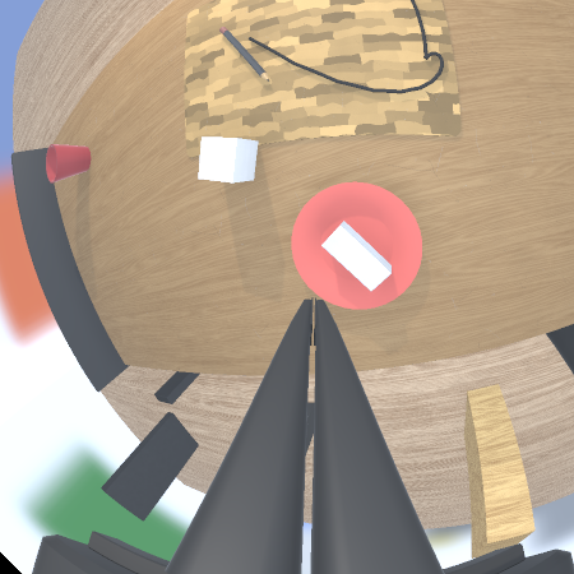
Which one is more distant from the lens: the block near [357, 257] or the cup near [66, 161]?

Between the block near [357, 257] and the cup near [66, 161], the object deeper in the scene is the cup.

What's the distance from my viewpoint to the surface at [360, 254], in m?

The surface at [360, 254] sits 0.273 meters from the camera.

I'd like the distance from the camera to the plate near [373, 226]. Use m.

In camera coordinates, the plate near [373, 226] has a depth of 0.284 meters.

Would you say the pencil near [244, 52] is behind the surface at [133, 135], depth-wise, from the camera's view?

no

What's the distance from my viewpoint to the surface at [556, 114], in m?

The depth of the surface at [556, 114] is 0.140 meters.

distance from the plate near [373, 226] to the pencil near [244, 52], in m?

The 3D distance between the plate near [373, 226] and the pencil near [244, 52] comes to 0.273 meters.

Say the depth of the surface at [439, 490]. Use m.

The distance between the lens and the surface at [439, 490] is 1.682 meters.

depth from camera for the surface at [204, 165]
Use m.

Measured from the camera, the surface at [204, 165] is 0.275 meters away.

